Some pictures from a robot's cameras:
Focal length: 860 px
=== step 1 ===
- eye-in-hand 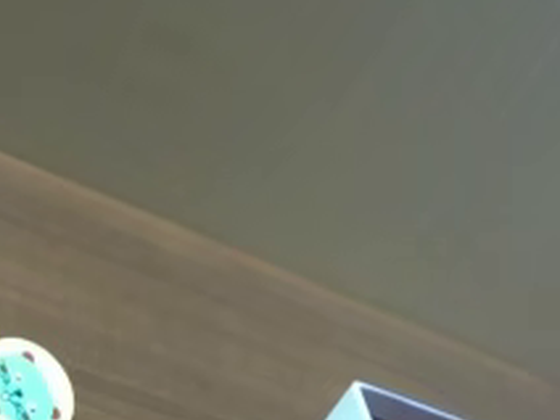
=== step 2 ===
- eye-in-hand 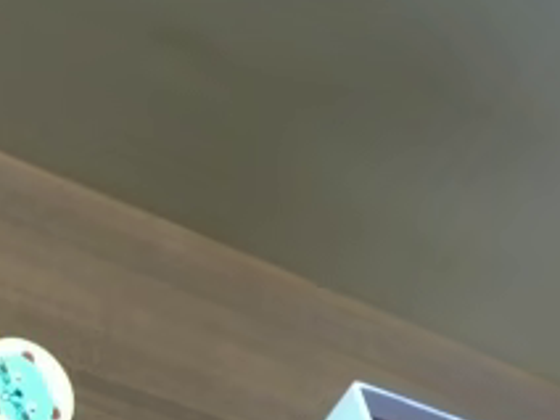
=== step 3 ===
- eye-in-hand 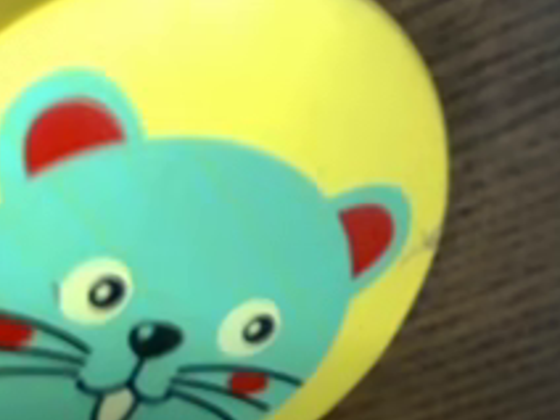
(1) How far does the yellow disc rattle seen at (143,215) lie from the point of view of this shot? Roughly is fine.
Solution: 6 cm
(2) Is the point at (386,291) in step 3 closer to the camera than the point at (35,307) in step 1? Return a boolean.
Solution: true
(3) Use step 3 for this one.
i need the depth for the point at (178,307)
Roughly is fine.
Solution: 7 cm
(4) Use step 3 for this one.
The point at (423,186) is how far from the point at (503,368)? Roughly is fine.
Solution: 3 cm
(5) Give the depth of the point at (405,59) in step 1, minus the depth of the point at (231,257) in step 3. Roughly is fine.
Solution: 54 cm
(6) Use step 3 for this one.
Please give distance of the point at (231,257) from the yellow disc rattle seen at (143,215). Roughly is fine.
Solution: 1 cm
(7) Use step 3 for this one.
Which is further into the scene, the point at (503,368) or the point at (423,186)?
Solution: the point at (503,368)
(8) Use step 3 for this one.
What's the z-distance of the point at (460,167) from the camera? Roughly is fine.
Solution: 9 cm
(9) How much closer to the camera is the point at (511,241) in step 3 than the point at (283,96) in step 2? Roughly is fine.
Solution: 51 cm
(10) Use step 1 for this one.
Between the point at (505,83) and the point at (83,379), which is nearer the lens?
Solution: the point at (83,379)
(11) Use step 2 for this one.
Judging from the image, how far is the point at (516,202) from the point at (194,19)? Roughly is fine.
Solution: 27 cm
